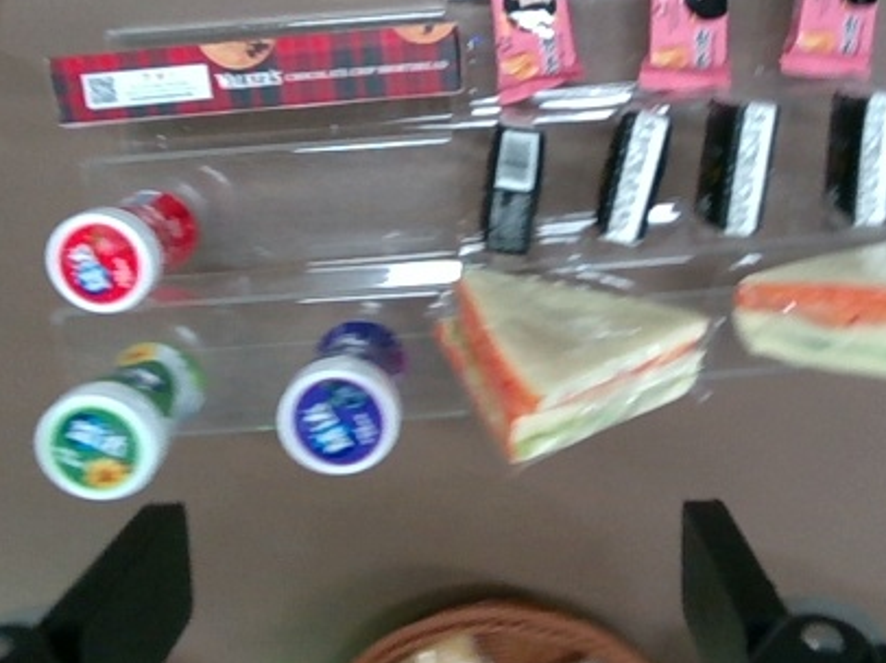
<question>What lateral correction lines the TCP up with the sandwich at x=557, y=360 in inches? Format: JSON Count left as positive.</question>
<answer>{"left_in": -1.5}</answer>
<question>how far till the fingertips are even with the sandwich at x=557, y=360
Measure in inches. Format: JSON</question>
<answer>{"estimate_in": 9.1}</answer>
